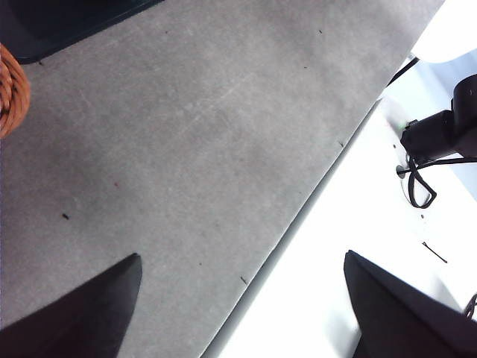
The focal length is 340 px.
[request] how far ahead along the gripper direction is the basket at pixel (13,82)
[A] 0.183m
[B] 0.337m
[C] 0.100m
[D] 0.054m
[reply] [C] 0.100m
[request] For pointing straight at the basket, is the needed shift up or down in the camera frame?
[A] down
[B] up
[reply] [B] up
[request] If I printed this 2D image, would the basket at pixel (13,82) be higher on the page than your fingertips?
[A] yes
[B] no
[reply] [A] yes
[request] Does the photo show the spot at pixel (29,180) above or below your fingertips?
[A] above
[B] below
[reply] [A] above
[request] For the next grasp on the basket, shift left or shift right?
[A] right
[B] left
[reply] [B] left
